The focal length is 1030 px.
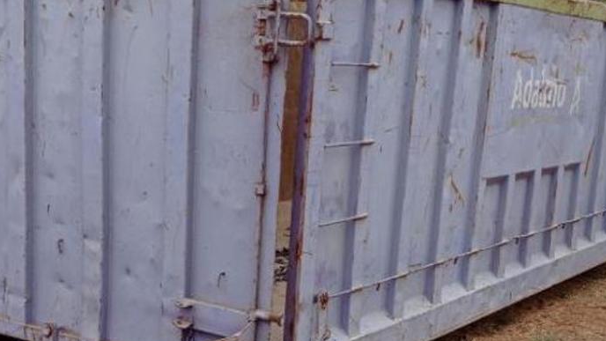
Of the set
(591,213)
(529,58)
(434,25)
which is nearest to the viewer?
(434,25)

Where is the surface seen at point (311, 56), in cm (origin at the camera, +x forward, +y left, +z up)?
(419, -3, 46)

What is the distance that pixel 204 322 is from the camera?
173 inches

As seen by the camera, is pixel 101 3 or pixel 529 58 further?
pixel 529 58

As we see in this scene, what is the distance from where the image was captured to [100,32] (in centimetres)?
449

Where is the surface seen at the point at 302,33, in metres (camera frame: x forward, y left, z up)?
(4.22, 0.00, 0.56)

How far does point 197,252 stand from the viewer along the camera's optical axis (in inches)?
174

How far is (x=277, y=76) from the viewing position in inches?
163

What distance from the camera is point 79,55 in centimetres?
459

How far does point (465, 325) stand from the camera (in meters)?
6.25

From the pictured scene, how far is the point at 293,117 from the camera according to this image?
213 inches

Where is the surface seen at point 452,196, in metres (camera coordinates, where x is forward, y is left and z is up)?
(5.63, -0.81, -0.14)

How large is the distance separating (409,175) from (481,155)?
0.89m

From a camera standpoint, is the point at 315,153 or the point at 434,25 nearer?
the point at 315,153

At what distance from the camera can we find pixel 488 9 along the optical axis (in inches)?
226

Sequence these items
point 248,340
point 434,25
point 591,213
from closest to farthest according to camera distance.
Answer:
1. point 248,340
2. point 434,25
3. point 591,213

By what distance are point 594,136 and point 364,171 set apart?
11.9 ft

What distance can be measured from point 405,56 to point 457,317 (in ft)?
5.48

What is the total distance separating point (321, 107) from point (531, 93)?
8.40 feet

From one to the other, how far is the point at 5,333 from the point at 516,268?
3327mm

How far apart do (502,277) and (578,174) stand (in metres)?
1.52

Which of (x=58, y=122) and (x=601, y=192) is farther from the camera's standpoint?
(x=601, y=192)

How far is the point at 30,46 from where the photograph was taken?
4.74 metres
